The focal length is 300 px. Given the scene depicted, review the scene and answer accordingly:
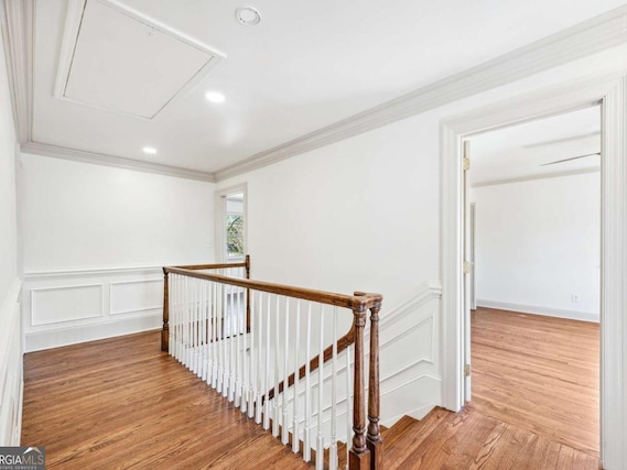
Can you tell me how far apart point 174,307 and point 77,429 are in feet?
4.83

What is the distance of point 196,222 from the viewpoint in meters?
5.08

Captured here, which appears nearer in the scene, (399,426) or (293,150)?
(399,426)

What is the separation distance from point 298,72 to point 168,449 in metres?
2.62

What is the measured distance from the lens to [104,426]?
215 cm

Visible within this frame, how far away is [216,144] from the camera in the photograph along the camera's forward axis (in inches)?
148

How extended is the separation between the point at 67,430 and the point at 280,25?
295 centimetres

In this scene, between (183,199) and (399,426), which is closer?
(399,426)

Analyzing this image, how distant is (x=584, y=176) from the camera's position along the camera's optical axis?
4544 millimetres

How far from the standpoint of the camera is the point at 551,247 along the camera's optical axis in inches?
193

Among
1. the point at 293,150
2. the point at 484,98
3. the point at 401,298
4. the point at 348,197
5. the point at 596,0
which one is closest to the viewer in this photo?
the point at 596,0

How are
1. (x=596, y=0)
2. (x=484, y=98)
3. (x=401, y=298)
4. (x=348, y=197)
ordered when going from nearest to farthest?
(x=596, y=0) → (x=484, y=98) → (x=401, y=298) → (x=348, y=197)

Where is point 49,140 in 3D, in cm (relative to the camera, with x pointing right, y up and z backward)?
(-308, 111, -365)

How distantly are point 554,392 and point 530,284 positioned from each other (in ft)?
10.7

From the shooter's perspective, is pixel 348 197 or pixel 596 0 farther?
pixel 348 197

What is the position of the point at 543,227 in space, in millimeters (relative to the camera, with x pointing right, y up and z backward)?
(4003, 137, -4990)

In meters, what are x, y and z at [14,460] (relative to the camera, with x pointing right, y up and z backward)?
(-1.04, -0.79, -1.09)

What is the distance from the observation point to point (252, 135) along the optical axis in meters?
3.46

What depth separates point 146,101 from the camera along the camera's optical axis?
8.65 feet

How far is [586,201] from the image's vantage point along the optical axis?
4.52m

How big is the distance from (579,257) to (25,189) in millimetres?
7789

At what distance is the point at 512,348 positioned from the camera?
11.4 ft

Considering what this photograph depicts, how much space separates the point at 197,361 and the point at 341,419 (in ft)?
4.85
